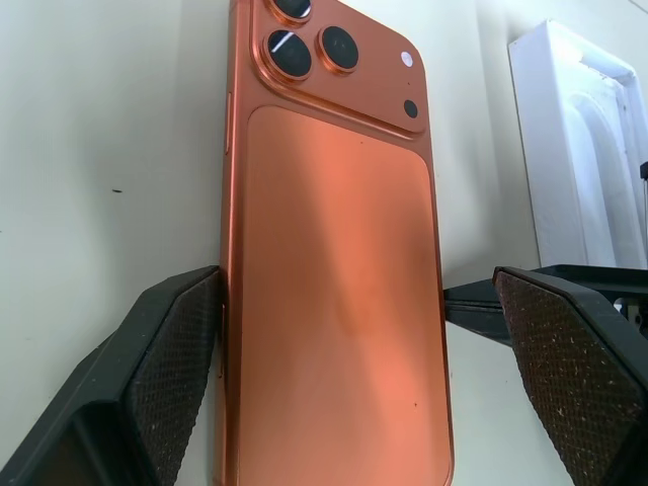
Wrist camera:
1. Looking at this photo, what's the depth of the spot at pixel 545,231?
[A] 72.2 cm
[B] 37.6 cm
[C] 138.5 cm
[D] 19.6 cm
[D] 19.6 cm
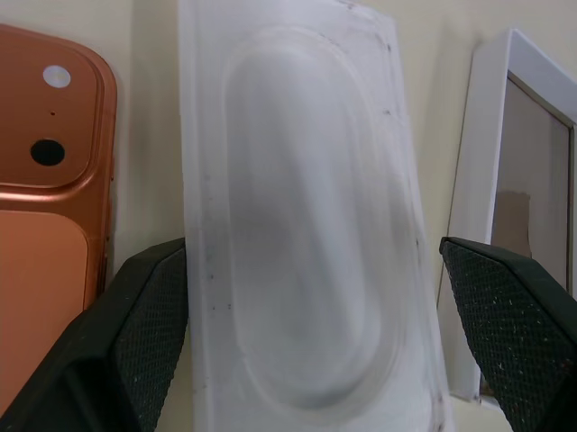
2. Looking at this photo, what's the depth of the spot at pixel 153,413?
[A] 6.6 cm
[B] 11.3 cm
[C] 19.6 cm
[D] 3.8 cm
[A] 6.6 cm
